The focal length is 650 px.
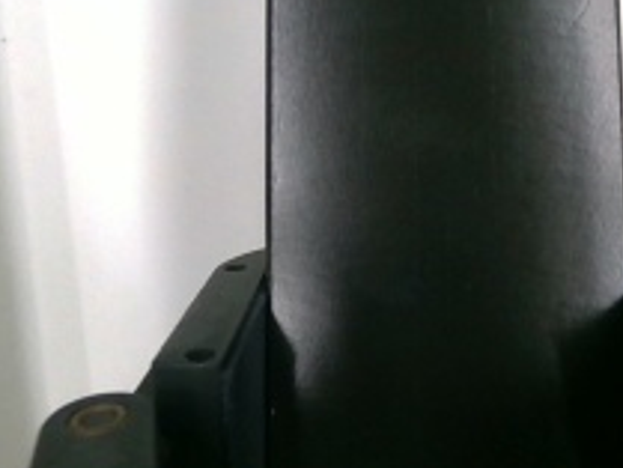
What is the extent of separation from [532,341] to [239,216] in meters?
0.085

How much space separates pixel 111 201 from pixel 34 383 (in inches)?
1.72

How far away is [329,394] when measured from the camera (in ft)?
0.271

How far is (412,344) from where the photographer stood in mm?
83

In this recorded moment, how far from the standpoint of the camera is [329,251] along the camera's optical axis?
0.086 metres

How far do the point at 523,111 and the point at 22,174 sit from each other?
0.369 feet

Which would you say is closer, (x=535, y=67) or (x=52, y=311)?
(x=535, y=67)

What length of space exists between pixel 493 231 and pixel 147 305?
92 mm

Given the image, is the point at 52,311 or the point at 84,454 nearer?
the point at 84,454

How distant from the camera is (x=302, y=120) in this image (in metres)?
0.089

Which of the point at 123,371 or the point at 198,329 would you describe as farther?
the point at 123,371

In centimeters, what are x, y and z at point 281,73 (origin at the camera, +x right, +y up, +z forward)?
(-0.4, 2.2, 9.1)

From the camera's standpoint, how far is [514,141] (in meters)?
0.086

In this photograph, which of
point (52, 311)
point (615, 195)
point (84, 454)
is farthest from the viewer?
point (52, 311)

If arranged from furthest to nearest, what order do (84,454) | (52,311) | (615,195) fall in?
1. (52,311)
2. (615,195)
3. (84,454)

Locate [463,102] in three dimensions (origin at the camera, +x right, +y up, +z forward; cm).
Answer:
(2.1, 1.8, 8.7)

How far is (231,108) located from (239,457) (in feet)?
0.309

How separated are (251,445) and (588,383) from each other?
0.043 meters

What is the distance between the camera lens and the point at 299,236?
0.087m

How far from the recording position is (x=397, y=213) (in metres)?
0.086

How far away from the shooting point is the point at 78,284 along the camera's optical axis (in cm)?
15.1

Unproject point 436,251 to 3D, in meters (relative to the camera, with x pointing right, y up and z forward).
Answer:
(0.017, -0.002, 0.084)

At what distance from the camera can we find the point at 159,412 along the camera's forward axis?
71mm
